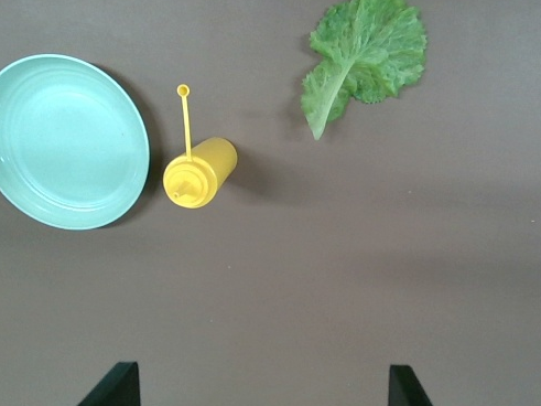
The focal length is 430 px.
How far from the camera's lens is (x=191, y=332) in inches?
22.76

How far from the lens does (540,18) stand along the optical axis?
442 mm

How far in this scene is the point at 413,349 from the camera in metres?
0.554

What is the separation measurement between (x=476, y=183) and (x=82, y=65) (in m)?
0.466

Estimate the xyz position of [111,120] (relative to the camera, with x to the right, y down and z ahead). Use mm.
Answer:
(-183, -95, 507)

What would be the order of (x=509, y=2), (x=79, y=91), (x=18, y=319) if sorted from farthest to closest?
(x=18, y=319)
(x=79, y=91)
(x=509, y=2)

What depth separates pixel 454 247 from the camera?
514 millimetres

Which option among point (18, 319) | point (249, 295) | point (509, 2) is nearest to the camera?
point (509, 2)

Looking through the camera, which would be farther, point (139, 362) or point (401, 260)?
point (139, 362)

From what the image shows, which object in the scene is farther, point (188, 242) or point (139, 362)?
point (139, 362)

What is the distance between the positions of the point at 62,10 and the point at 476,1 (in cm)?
44.9

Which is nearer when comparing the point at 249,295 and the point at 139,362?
the point at 249,295

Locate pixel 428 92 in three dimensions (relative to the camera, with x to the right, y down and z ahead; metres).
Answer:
(0.177, -0.124, 0.472)

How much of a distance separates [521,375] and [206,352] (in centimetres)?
43.3

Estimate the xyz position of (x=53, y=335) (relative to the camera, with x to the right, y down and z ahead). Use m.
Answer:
(-0.301, 0.185, 0.599)

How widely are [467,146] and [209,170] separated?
302 mm

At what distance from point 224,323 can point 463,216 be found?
336 millimetres

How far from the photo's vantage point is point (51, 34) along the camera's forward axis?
1.626 ft

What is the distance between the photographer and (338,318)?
0.553 metres

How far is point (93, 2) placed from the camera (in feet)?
1.583

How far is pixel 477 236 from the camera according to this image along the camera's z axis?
50.8 cm

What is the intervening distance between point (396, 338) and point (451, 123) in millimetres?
284

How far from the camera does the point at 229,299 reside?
560mm
